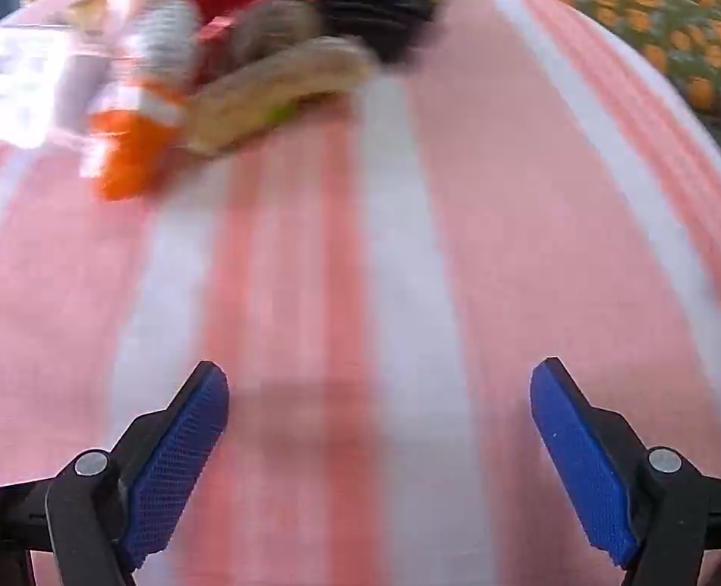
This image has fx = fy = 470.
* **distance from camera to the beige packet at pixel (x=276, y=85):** 18.6 centimetres
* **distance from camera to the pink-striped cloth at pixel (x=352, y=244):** 15.5 centimetres
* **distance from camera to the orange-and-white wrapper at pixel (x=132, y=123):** 14.7 centimetres
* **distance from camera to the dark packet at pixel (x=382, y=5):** 20.4 centimetres
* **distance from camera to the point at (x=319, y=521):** 10.5 centimetres
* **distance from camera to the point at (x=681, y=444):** 11.2 centimetres
